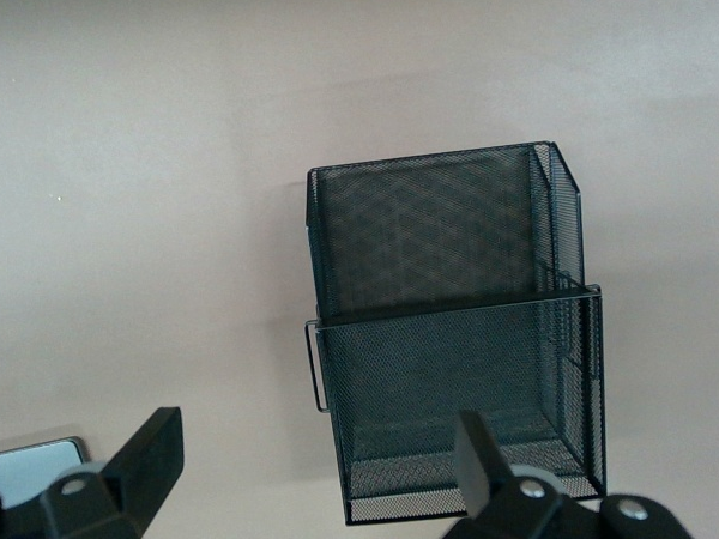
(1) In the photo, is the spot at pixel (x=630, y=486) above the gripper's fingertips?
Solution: no
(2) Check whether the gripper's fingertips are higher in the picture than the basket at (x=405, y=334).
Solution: no
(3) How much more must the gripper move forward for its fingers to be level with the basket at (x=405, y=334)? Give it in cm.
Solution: 38
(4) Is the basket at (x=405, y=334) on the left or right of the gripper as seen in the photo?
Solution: right
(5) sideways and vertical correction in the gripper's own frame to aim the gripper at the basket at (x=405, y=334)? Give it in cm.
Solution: right by 8; down by 8
